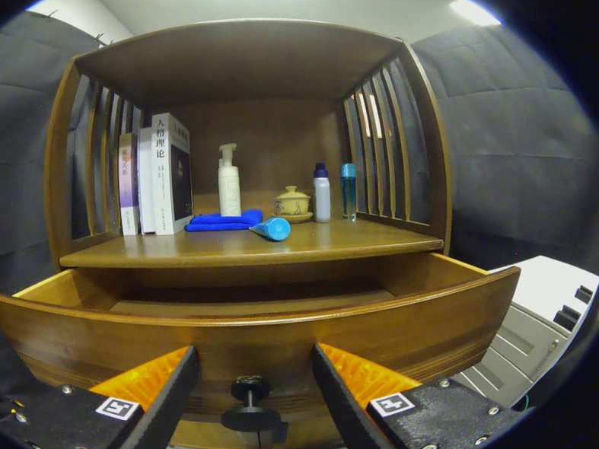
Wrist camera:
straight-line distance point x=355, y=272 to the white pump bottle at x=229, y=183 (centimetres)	33.0
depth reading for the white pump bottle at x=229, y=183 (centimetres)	48.3
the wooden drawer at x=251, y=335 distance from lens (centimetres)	13.5
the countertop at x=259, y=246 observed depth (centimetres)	30.7
